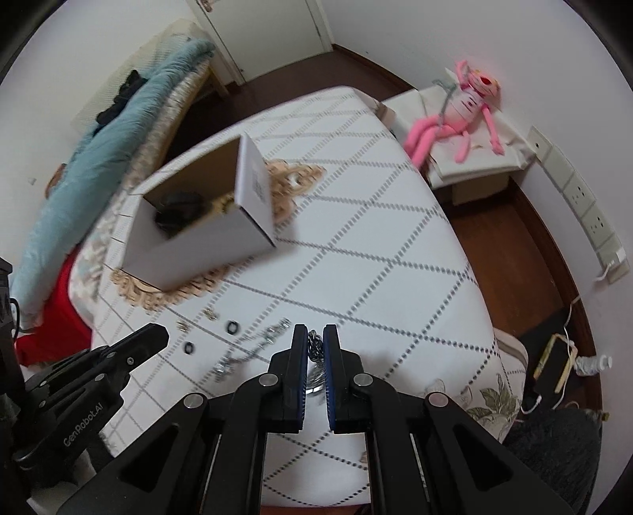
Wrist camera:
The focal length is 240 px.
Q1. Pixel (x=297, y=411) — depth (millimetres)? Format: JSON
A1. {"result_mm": 64}

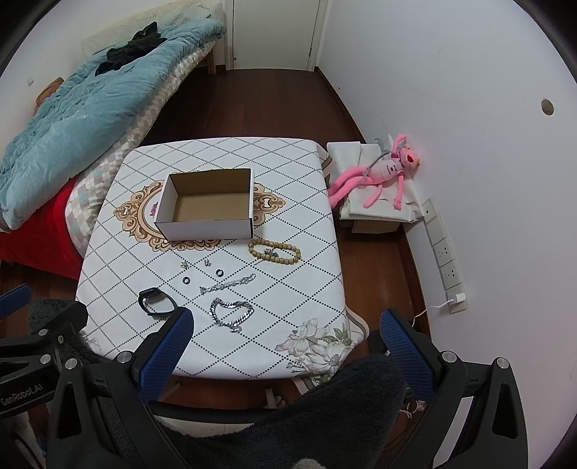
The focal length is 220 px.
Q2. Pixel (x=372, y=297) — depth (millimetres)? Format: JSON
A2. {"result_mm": 865}

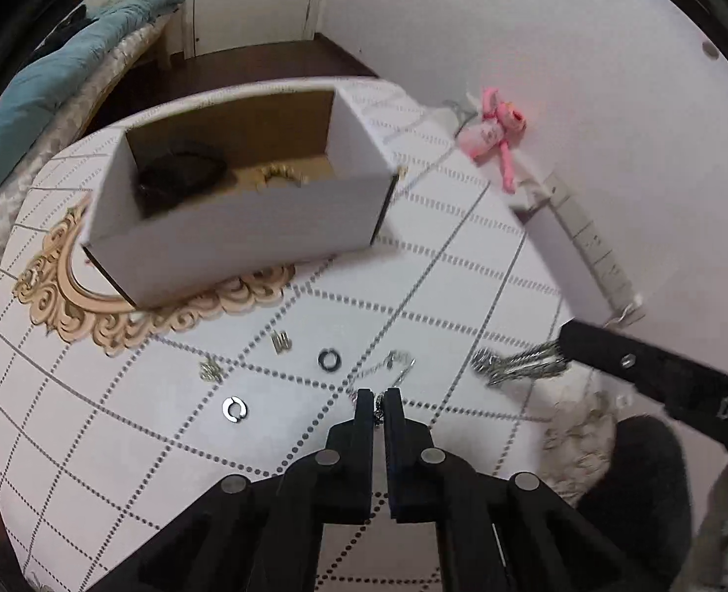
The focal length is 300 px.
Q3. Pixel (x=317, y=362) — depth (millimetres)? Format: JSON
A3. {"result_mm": 175}

